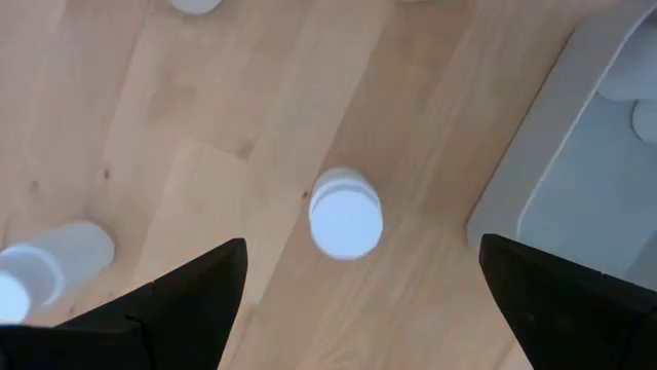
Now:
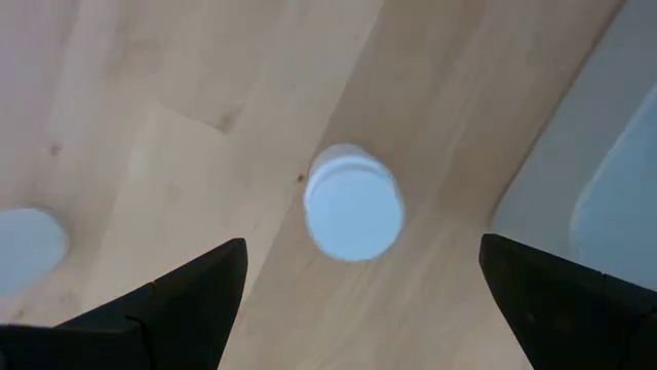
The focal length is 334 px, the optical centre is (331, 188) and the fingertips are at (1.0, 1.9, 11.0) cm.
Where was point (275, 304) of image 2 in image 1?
[286, 300]
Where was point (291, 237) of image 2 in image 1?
[299, 242]
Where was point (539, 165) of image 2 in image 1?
[502, 180]
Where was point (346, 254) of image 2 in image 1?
[341, 255]
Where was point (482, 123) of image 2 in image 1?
[454, 147]
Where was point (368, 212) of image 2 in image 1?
[356, 220]
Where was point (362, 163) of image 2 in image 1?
[354, 183]
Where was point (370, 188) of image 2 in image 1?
[357, 202]
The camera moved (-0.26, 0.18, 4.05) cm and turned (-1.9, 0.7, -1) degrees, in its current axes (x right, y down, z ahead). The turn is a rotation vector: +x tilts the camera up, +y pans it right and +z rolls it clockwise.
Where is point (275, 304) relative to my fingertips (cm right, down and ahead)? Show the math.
In image 1: (286, 300)
Lens distortion: small
Corrected for the turn = (286, 300) rotated by (1.9, -0.7, 1) degrees = (280, 287)
Parallax in y = 287 − 304 = -17 px
Pixels from centre = 287 − 188 = 99 px
Depth = (focal length × move down − pixels from centre × move ahead) ÷ parallax = (334 × 0.18 − 99 × 4.05) ÷ (-17) = (60.12 − 400.95) ÷ (-17) = -340.83 ÷ (-17) = 20.0 cm
Right of the camera = (x − centre x) × depth ÷ focal length = (275 − 331) × 20.0 ÷ 334 = -3.4 cm
Down from the camera = (y − centre y) × depth ÷ focal length = (304 − 188) × 20.0 ÷ 334 = 6.9 cm
Offset = (right, down, depth) − fingertips = (-3.4, 6.9, 20.0) − (1.0, 1.9, 11.0) = (-4.4, 5.0, 9.0) cm
Would closing now pinch that exact spot? no
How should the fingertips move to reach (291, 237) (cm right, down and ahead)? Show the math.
In image 1: (299, 242)
Lens distortion: small
Corrected for the turn = (299, 242) rotated by (1.9, -0.7, 1) degrees = (294, 230)
Parallax in y = 230 − 237 = -7 px, too small to triangulate
Estimated depth ≈ 19.9 cm
Right of the camera = (x − centre x) × depth ÷ focal length = (291 − 331) × 19.9 ÷ 334 = -2.4 cm
Down from the camera = (y − centre y) × depth ÷ focal length = (237 − 188) × 19.9 ÷ 334 = 2.9 cm
Offset = (right, down, depth) − fingertips = (-2.4, 2.9, 19.9) − (1.0, 1.9, 11.0) = (-3.4, 1.0, 8.9) cm
Would closing now pinch that exact spot? no
